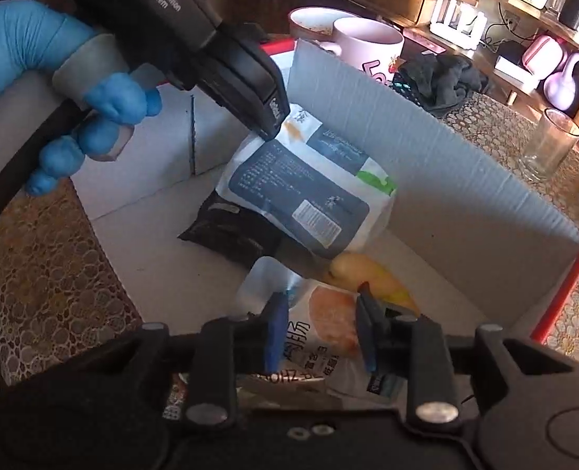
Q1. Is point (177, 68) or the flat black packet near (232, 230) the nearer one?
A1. point (177, 68)

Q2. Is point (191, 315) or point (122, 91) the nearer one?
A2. point (122, 91)

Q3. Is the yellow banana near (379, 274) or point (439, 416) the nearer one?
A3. point (439, 416)

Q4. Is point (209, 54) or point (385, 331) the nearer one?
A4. point (385, 331)

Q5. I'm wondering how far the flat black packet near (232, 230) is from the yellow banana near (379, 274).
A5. It comes to 10.2cm.

